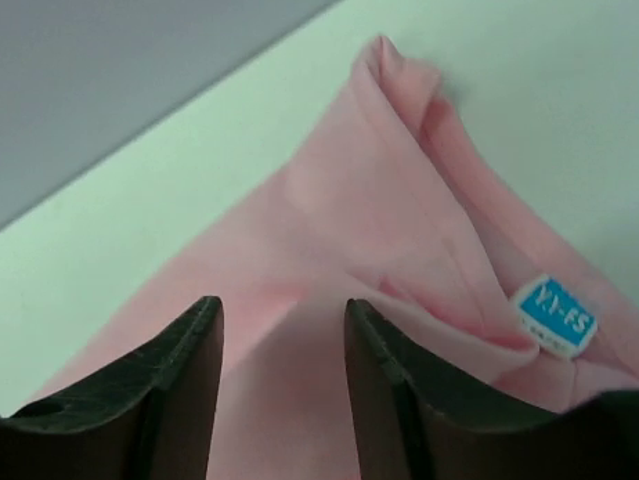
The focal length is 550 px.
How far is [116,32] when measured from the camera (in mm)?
202

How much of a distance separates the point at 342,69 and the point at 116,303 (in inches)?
5.63

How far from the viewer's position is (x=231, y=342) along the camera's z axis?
0.676 feet

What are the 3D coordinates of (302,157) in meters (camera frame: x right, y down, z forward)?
(-0.007, -0.033, 0.217)

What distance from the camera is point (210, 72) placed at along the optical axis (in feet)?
0.81

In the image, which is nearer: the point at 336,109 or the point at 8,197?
the point at 336,109

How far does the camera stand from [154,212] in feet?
0.81

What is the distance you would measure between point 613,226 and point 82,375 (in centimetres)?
21.9

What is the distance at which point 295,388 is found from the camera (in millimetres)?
193

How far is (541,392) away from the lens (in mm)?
171

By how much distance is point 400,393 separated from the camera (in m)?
0.08

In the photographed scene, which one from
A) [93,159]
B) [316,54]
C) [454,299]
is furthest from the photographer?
[93,159]

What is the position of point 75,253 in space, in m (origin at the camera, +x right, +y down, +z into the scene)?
(-0.119, 0.007, 0.258)

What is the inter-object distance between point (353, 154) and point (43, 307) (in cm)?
16.9

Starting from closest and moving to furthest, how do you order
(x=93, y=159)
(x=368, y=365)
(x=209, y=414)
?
(x=368, y=365), (x=209, y=414), (x=93, y=159)

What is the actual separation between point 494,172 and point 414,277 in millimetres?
48

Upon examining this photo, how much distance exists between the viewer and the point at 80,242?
259mm

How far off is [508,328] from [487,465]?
13.0 cm

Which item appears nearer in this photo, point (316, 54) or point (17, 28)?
point (17, 28)

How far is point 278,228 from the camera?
21.3 centimetres

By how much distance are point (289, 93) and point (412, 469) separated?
193mm

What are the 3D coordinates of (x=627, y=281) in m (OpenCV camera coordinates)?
(0.095, 0.013, 0.173)
